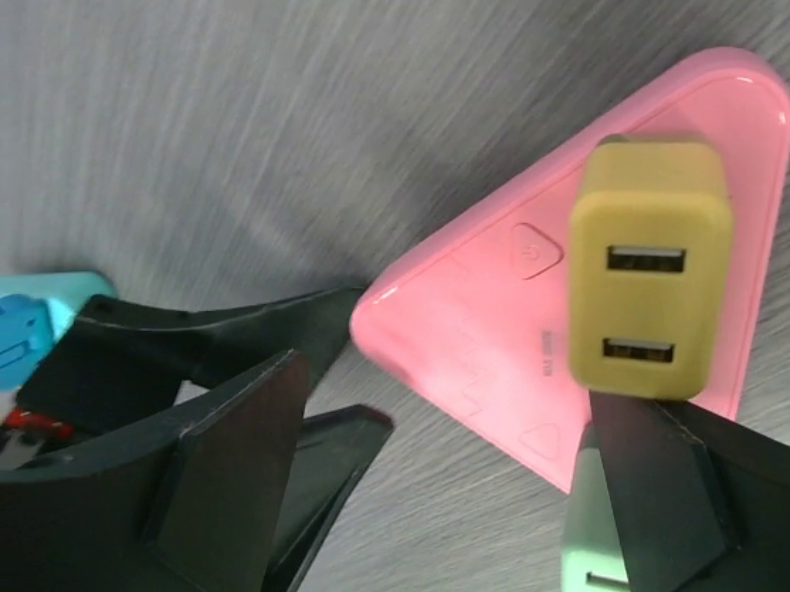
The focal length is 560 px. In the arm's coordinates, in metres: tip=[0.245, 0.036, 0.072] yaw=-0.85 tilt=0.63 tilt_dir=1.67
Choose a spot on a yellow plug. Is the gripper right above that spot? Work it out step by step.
Yellow plug: at (650, 216)
Spot straight below the gripper: (476, 334)
Error right in the image ~ 0.047 m
Error up in the image ~ 0.056 m
Image right, in the arm's axes = (cos(yaw), sin(yaw)) = (cos(-0.85), sin(-0.85)) = (0.660, -0.751)
Image up, in the arm's axes = (-sin(yaw), cos(yaw)) = (0.751, 0.660)
Move = error right * image right + error up * image up = 0.047 * (0.660, -0.751) + 0.056 * (0.751, 0.660) = (0.073, 0.002) m
Goal = tip + move = (0.245, 0.036) + (0.073, 0.002) = (0.318, 0.038) m
Length of the move = sqrt(0.073**2 + 0.002**2) = 0.073 m
Lined up (within 0.02 m)? 0.073 >= 0.02, so no
